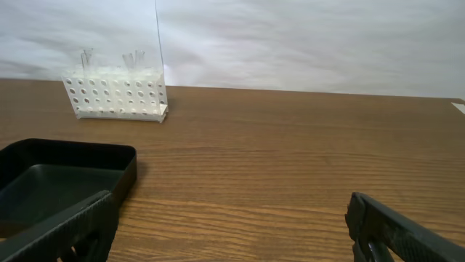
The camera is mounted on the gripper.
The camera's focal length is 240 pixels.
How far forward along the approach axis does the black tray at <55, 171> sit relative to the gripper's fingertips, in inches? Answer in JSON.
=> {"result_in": 8.0}
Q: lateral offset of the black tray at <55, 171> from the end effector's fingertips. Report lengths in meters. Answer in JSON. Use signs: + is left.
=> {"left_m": 0.264}
